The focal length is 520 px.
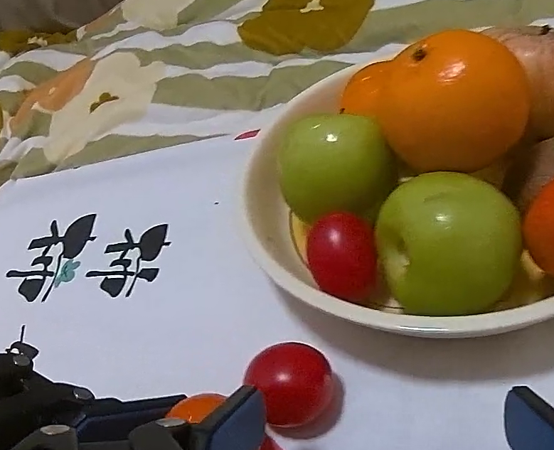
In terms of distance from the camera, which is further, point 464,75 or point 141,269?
point 141,269

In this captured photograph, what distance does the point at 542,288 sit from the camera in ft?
0.60

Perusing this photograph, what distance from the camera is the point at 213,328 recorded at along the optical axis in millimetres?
237

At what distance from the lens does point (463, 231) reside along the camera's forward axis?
0.17 metres

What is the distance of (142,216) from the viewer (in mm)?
318

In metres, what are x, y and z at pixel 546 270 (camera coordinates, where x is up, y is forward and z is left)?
(-0.015, 0.164, -0.091)

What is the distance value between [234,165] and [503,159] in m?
0.18

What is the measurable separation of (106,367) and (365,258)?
0.449ft

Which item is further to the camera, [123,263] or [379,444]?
[123,263]

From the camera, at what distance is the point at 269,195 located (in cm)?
25.5

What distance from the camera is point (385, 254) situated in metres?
0.19

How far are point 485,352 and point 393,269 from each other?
48mm

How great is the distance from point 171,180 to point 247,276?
11.2 centimetres

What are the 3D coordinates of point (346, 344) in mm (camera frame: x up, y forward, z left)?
(-48, 207, -27)

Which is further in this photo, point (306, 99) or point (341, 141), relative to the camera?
point (306, 99)

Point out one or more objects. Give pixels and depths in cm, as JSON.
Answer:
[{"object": "striped flowered quilt", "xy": [230, 25], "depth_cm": 93.9}]

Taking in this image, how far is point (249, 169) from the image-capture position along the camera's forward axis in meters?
0.25

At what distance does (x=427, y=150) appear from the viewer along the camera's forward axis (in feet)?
0.61
